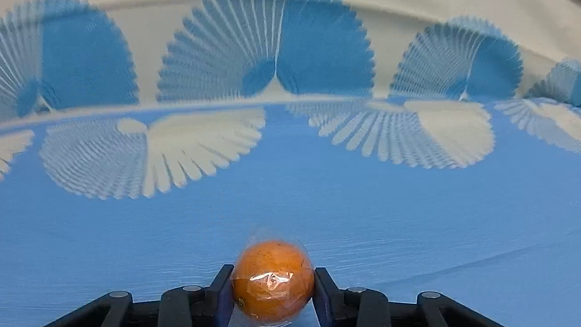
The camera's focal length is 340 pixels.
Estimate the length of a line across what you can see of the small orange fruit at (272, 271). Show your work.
Physical size ≈ 3.3 cm
Edges: (269, 240), (277, 322)
Size in the image = √((277 - 269)² + (322 - 240)²) = 82 px
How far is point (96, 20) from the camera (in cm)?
31.3
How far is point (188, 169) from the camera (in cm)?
29.0
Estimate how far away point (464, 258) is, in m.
0.206
